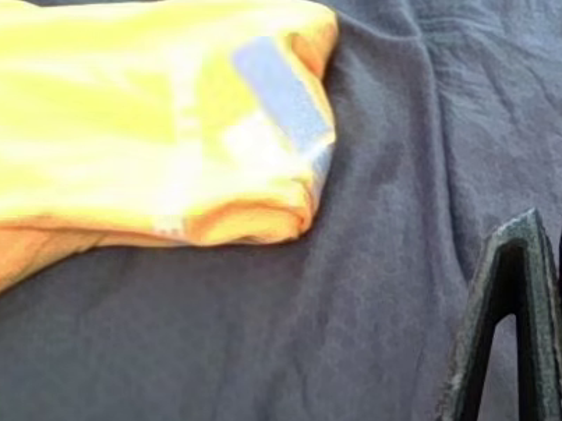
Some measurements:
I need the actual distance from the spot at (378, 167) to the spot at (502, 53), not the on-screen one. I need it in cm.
11 cm
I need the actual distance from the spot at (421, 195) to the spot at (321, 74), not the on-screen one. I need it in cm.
9 cm
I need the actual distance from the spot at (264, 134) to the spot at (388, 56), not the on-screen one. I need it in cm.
9 cm
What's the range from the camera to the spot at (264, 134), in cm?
41 cm
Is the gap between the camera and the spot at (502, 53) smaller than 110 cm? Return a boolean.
true
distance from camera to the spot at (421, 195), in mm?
393 mm
